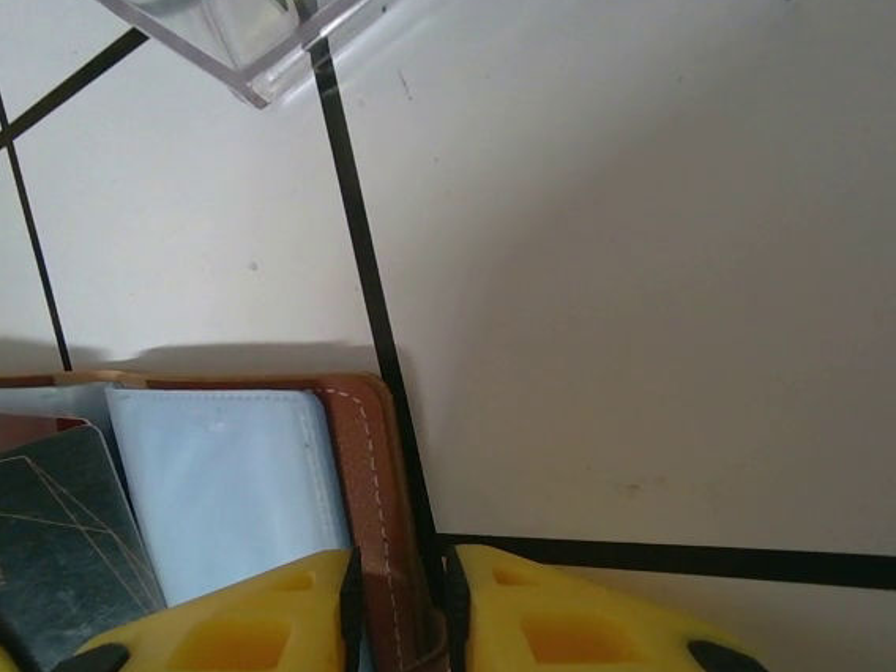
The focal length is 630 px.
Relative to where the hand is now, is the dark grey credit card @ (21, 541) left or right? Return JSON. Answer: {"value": "left"}
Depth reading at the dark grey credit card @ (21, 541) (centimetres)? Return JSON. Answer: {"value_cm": 13.5}
